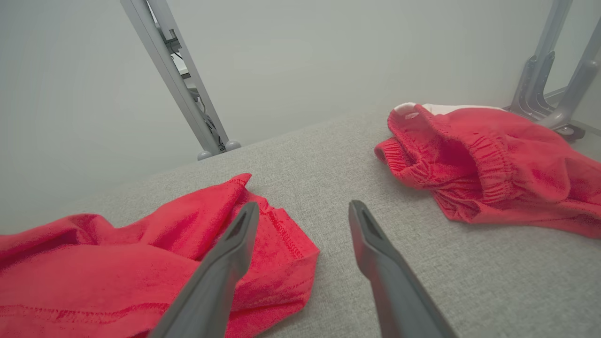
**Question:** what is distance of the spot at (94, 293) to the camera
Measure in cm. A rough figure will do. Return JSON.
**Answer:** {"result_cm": 12}

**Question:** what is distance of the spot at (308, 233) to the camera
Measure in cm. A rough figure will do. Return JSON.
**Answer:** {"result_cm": 16}

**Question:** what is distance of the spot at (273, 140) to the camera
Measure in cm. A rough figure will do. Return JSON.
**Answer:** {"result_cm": 30}

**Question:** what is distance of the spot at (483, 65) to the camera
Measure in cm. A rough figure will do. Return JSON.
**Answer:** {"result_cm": 62}

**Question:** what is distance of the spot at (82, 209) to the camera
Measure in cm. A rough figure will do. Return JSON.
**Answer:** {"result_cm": 28}

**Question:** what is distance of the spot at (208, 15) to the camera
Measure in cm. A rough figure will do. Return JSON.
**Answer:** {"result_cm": 45}

